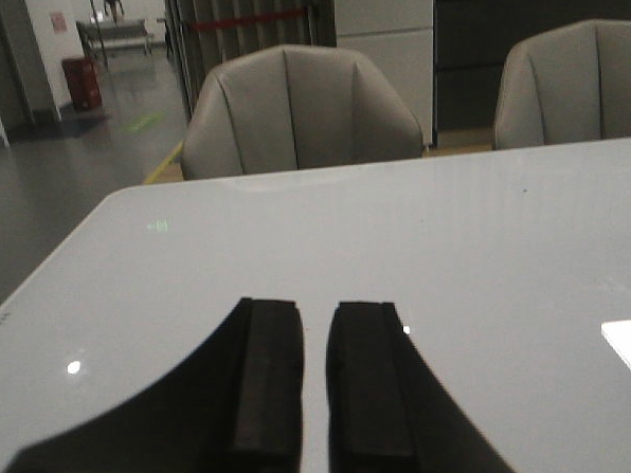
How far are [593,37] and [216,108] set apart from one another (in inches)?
30.32

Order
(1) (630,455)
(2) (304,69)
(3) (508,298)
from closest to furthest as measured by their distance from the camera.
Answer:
(1) (630,455) < (3) (508,298) < (2) (304,69)

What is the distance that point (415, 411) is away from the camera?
0.261 ft

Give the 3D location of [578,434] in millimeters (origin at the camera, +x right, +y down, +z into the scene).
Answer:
(165, 124, 332)

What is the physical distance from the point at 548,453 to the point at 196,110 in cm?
93.3

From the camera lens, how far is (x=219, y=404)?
0.250 ft

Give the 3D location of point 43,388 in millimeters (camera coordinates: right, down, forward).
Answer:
(-217, 121, 424)

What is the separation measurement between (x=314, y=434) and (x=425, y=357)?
112 millimetres

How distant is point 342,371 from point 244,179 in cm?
81.8

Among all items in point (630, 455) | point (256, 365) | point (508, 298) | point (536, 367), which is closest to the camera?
point (256, 365)

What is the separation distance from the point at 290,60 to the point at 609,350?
2.981 ft

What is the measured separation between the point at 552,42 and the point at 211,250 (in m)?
0.815

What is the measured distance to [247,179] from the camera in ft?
2.908

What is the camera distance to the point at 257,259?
1.961ft

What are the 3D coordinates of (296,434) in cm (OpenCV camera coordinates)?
(-0.3, 2.9, 7.8)

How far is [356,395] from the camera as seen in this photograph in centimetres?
8.3

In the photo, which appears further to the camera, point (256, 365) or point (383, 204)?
point (383, 204)

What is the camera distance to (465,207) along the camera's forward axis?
0.683 m

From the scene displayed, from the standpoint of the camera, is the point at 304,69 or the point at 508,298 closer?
the point at 508,298

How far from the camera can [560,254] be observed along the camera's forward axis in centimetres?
54.4

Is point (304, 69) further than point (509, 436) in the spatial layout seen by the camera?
Yes

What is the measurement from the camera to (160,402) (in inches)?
3.00

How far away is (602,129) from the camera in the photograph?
3.372ft
